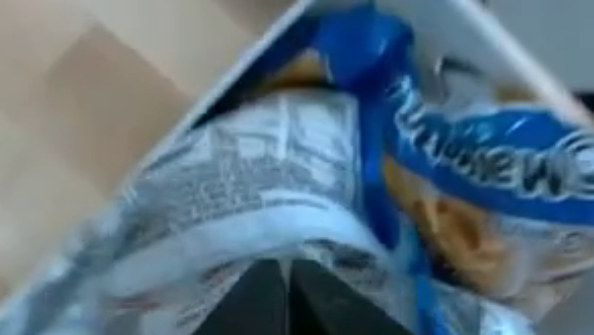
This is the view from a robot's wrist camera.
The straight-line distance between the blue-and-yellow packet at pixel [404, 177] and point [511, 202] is 2 centimetres.
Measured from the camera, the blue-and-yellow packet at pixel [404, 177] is 15 centimetres away.
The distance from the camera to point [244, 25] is 23 centimetres.
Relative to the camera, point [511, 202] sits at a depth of 14 centimetres.
